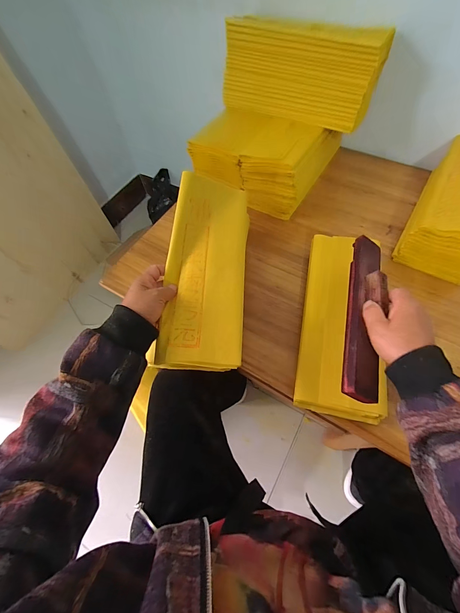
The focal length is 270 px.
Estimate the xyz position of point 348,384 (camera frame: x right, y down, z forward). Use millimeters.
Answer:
(143, 95, 327)

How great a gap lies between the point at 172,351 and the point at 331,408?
0.240 meters

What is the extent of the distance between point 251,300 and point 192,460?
0.287 metres

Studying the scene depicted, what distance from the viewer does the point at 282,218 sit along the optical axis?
617 mm

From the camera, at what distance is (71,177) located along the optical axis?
0.974 meters

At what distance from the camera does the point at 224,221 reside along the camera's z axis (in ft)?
1.445

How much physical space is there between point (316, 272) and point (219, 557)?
0.420 metres

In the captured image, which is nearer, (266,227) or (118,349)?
(118,349)

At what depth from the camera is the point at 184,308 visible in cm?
38.0

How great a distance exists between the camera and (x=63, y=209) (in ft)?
3.208

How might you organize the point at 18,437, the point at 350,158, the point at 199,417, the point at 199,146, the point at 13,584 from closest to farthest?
the point at 13,584
the point at 18,437
the point at 199,417
the point at 199,146
the point at 350,158

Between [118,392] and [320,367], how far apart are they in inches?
11.26

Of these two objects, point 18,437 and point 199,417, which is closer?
point 18,437

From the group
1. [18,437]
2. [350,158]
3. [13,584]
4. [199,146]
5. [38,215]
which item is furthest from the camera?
[38,215]

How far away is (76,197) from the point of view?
100.8 cm

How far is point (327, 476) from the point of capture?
757mm

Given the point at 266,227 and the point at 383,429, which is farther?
the point at 266,227

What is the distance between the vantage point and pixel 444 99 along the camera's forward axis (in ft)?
3.825

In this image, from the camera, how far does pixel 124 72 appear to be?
107.2 centimetres

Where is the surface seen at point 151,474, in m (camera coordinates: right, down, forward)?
(-0.125, 0.268, 0.430)

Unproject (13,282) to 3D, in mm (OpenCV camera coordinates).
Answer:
(-712, -80, 889)

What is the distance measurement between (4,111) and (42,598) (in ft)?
3.505

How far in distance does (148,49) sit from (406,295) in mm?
1368
